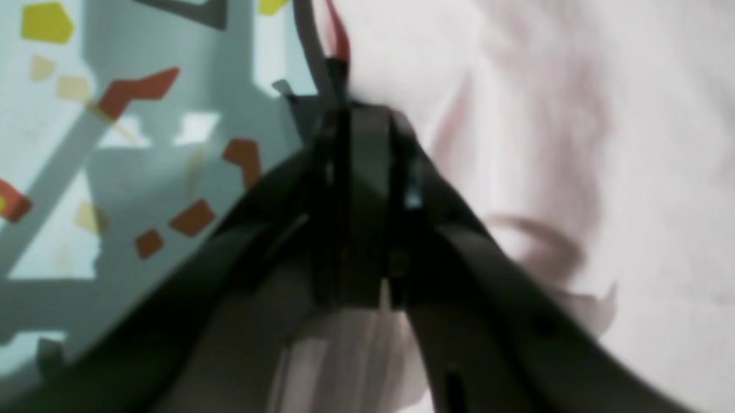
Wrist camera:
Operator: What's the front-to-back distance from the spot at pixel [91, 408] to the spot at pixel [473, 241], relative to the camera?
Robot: 0.027 m.
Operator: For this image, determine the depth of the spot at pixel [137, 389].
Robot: 0.053 m.
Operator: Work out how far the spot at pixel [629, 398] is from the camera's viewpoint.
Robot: 0.055 m.
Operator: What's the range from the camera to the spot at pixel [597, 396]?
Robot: 0.055 m.
